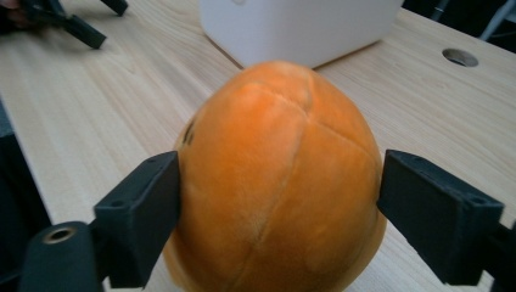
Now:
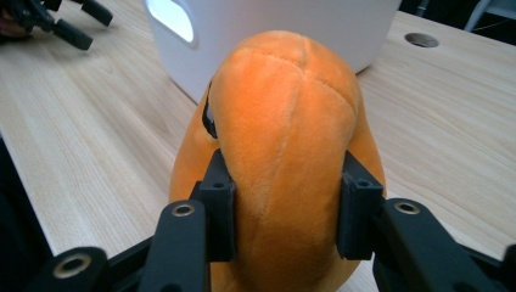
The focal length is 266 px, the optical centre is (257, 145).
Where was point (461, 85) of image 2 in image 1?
[505, 113]
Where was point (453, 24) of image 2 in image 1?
[470, 29]
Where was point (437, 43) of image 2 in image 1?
[476, 62]
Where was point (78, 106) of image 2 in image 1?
[99, 110]
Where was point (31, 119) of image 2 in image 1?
[49, 123]
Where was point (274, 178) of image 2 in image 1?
moved
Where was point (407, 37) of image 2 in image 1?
[444, 52]
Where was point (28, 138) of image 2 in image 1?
[47, 144]
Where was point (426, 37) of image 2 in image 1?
[464, 53]
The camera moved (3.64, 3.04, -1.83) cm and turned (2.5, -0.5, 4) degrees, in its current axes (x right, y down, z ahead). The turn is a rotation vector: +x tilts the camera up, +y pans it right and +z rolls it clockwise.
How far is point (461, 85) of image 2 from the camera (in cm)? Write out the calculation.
Same point in image 1: (505, 113)
Lens distortion: small
Without the rotation = (505, 113) rotated by (-2.5, 0.5, -4) degrees = (505, 107)
Parallax in x = 505 - 461 = 44 px
Pixels from centre = 505 - 257 = 248 px
Depth = (focal length * move right - pixels from centre * move ahead) / parallax = (266 * 3.64 - 248 * (-1.83)) / 44 = (968.24 - (-453.84)) / 44 = 1422.08 / 44 = 32.3 cm
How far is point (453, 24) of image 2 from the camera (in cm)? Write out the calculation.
Same point in image 1: (470, 29)
Lens distortion: small
Without the rotation = (470, 29) rotated by (-2.5, 0.5, -4) degrees = (462, 27)
Parallax in x = 462 - 453 = 9 px, too small to triangulate
Estimated depth ~ 171.6 cm
